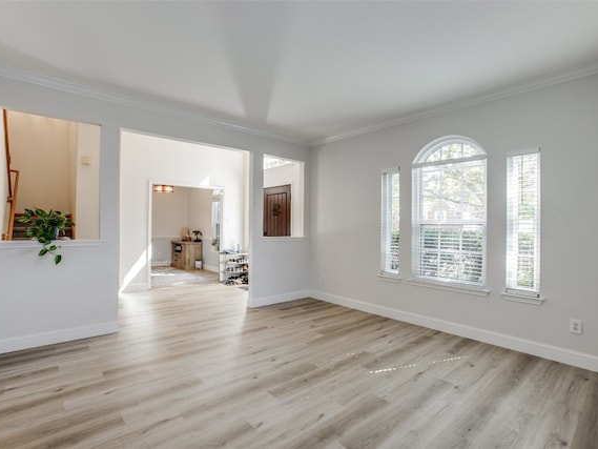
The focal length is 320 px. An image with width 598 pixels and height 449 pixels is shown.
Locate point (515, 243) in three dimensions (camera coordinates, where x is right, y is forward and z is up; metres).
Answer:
(2.25, 3.39, -0.20)

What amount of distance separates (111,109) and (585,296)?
16.9 feet

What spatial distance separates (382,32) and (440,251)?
2.62 meters

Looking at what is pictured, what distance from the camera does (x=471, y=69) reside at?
9.90 feet

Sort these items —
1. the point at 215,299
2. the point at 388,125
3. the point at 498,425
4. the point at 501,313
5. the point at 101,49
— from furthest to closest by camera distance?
the point at 215,299 → the point at 388,125 → the point at 501,313 → the point at 101,49 → the point at 498,425

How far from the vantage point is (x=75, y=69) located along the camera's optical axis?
3.02m

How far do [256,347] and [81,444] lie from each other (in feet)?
5.60

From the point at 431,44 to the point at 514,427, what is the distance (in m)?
2.81

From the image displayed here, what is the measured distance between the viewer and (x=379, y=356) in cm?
313

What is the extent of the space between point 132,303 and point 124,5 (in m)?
4.33

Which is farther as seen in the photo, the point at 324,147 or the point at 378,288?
the point at 324,147

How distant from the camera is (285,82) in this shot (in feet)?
10.8

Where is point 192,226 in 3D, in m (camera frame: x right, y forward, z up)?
(-3.35, 10.05, -0.07)

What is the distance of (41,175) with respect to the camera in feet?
17.3

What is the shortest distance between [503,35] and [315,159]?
11.3 ft

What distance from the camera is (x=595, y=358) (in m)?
2.90

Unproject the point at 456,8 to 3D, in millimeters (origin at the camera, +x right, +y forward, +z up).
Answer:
(1053, 2172, 1441)

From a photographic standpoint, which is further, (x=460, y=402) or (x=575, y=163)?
(x=575, y=163)

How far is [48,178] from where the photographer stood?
17.6ft

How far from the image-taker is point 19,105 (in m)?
3.09

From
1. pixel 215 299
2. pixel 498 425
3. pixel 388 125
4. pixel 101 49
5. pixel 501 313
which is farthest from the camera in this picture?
pixel 215 299

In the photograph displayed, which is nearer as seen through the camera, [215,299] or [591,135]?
[591,135]

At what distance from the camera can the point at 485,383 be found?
2.66 meters
